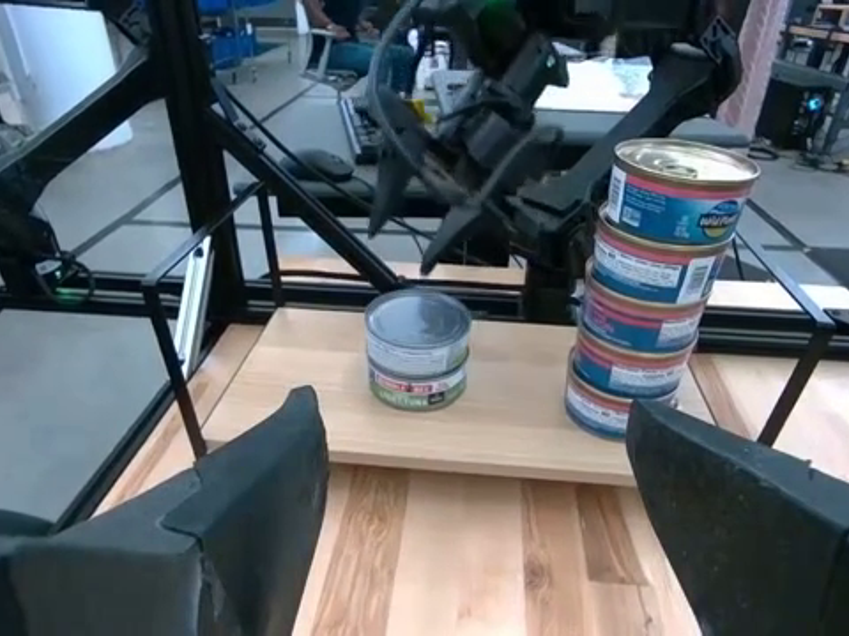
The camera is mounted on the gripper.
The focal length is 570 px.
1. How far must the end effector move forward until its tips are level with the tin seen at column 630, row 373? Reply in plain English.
Roughly 26.9 centimetres.
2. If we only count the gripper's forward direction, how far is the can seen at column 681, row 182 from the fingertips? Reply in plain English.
24.2 centimetres in the pointing direction.
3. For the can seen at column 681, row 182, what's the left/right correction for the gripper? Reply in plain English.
13.3 centimetres to the right, roughly.
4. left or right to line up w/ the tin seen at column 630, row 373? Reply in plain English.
My answer: right.
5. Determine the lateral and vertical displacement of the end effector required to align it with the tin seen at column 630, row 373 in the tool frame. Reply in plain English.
The in-plane displacement from the gripper axis to the tin seen at column 630, row 373 amounts to 12.8 centimetres to the right and 11.7 centimetres down.
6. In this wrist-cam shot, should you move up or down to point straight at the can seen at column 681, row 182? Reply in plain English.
Head up to aim at the can seen at column 681, row 182.
